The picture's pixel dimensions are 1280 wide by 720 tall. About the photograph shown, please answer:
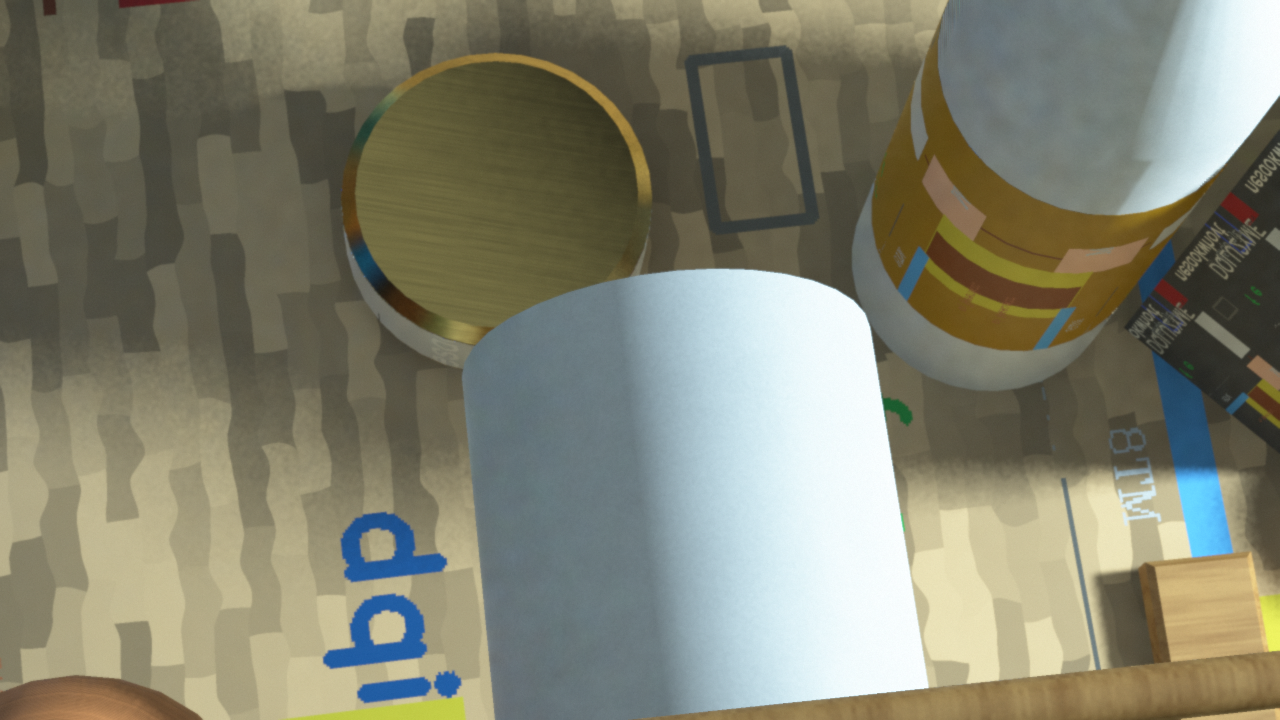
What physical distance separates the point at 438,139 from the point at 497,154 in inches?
0.66

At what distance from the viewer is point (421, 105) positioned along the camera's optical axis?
74.5 cm

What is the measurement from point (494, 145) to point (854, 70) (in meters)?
0.117

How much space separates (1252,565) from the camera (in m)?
0.747

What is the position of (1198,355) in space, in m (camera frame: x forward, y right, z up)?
(0.754, 0.155, 0.001)

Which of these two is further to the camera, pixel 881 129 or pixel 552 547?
pixel 881 129

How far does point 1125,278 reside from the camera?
0.686 m

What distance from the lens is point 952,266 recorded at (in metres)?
0.688

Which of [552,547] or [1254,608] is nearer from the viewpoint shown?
[552,547]

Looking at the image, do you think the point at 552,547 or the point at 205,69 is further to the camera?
the point at 205,69

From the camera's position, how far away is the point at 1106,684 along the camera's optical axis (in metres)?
0.403

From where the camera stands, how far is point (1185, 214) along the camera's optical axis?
0.653 metres

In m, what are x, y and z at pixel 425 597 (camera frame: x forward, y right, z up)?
(0.742, -0.059, -0.065)

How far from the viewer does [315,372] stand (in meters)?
0.758

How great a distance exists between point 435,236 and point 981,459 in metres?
0.166

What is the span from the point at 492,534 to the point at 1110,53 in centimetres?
19.0

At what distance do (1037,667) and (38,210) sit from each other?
0.307 metres

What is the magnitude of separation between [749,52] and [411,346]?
0.439 ft

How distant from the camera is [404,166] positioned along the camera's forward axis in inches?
29.12

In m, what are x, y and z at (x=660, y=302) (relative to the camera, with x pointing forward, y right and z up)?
(0.451, 0.003, 0.010)

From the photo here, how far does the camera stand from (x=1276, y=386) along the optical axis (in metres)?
0.734
